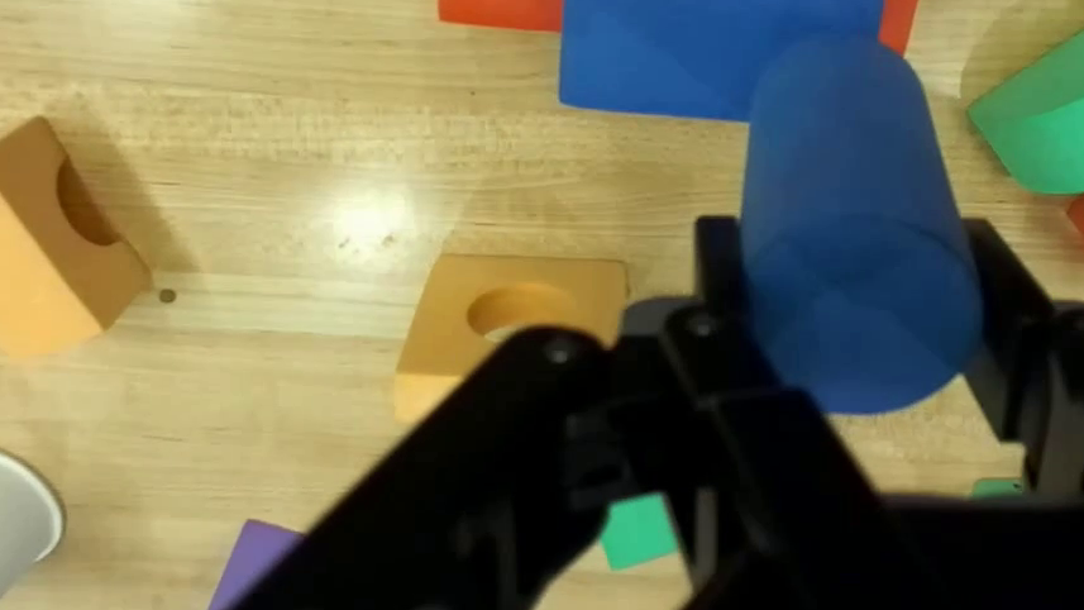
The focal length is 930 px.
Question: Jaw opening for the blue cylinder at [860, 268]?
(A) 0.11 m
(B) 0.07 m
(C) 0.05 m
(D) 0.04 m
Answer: (D) 0.04 m

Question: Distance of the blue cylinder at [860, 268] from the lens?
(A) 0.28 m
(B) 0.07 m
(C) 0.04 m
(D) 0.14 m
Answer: (D) 0.14 m

